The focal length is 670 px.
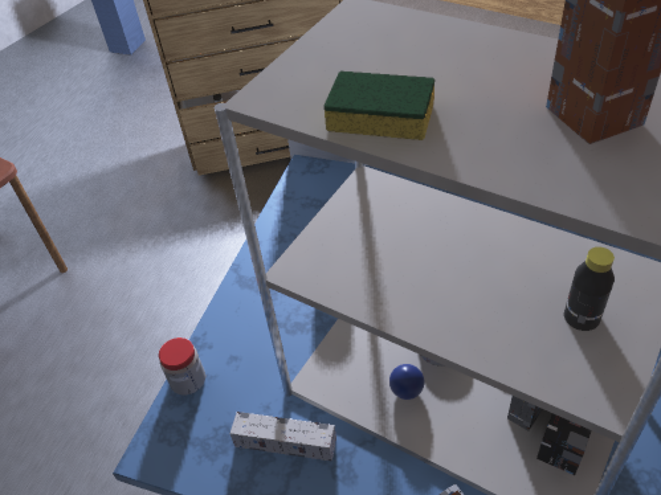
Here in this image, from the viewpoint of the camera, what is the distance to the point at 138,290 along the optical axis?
2.253 m

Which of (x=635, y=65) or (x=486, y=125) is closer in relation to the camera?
(x=635, y=65)

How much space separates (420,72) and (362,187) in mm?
342

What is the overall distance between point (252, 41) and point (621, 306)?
1753 mm

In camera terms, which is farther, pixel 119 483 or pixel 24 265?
pixel 24 265

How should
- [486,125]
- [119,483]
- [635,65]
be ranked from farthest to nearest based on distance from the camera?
[119,483] → [486,125] → [635,65]

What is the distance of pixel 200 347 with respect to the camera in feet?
4.256

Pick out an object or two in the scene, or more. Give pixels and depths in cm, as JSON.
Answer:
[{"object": "sponge", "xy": [380, 105], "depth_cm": 68.7}, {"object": "ball", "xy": [407, 381], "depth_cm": 112.6}, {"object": "bottle", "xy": [590, 290], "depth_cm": 82.1}]

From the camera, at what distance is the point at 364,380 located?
1.199m

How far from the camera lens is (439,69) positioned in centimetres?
78.2

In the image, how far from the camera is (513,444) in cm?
109.5

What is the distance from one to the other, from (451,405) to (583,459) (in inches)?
8.71

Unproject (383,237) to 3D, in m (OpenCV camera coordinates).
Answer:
(0.080, -0.015, 1.021)

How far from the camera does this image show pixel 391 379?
1.145 meters

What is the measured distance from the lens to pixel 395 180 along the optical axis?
110.7 centimetres

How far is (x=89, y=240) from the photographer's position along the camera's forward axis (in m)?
2.440

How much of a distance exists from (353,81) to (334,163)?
92.3cm

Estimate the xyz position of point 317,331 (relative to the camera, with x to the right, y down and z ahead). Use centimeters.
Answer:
(-2.6, 16.2, 130.1)
